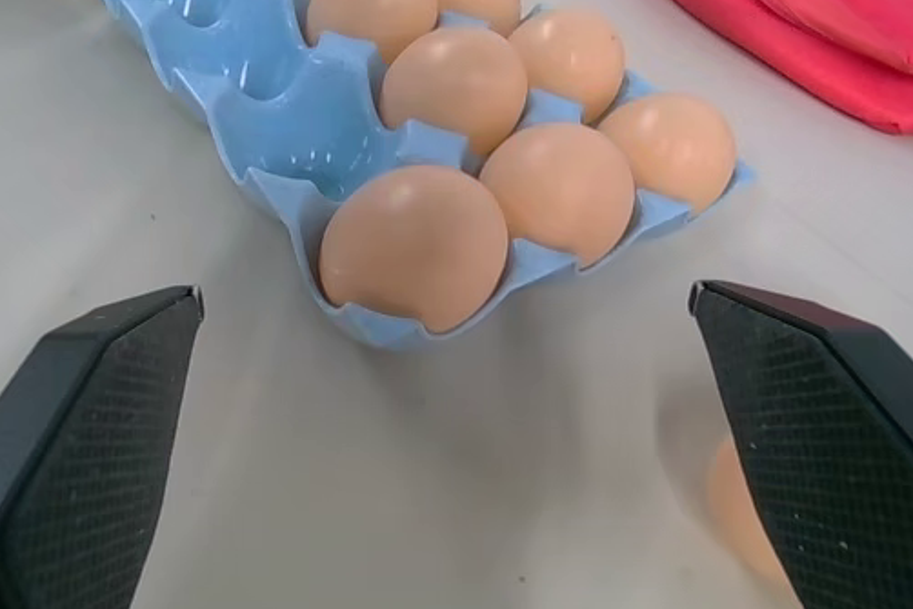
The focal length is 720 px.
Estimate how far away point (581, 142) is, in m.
0.188
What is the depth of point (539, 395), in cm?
17.9
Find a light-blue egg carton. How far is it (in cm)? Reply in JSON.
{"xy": [286, 106], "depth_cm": 21.4}
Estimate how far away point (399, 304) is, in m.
0.157
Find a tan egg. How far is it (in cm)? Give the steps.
Position in the image: (415, 244)
Edge pixels: (331, 218), (504, 267)
Span in the image = sqrt((504 - 331)^2 + (267 - 218)^2) = 180 px
Real span ≈ 4.1 cm
Depth = focal length * real span / span in the image = 720 * 4.1 / 180 = 16.4 cm
